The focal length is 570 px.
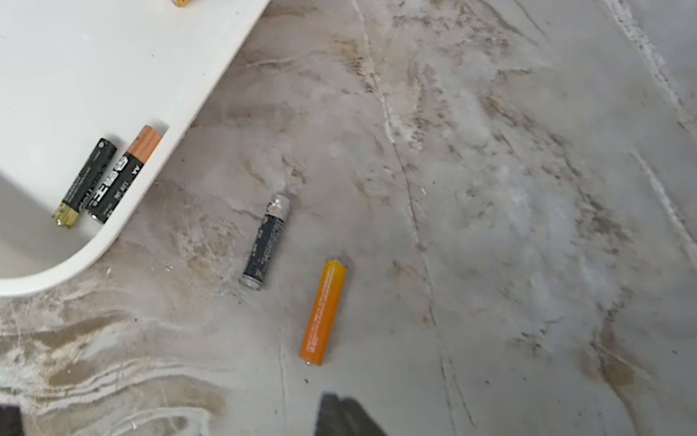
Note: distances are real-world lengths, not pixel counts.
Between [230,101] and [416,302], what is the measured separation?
0.406 feet

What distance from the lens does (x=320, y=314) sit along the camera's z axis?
0.887 ft

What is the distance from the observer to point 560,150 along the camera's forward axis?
12.84 inches

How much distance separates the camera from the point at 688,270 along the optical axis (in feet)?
1.083

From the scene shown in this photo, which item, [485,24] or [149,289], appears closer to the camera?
[149,289]

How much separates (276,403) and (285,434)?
12mm

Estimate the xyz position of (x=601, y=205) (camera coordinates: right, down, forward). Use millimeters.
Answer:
(113, -10, 326)

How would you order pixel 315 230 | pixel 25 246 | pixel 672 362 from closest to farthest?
pixel 25 246
pixel 315 230
pixel 672 362

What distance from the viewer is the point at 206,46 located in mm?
285

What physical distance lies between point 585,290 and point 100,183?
9.00 inches

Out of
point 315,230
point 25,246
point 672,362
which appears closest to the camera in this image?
point 25,246

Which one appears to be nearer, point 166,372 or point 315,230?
point 166,372

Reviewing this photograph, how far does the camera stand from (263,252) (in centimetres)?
26.8

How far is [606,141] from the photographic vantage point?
33.4 cm

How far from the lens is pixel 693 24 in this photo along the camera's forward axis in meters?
0.361

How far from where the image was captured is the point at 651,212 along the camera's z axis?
13.05 inches

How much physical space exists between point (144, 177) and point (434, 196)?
152 mm

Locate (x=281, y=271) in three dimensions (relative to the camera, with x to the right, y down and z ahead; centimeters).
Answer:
(-3.3, 2.3, 27.8)

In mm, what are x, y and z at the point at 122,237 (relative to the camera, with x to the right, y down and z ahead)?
(-107, 11, 259)

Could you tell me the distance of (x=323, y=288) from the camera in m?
0.274

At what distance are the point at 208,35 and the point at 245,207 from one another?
8.7 centimetres

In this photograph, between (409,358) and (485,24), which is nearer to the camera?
(409,358)

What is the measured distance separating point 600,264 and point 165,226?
0.667 ft
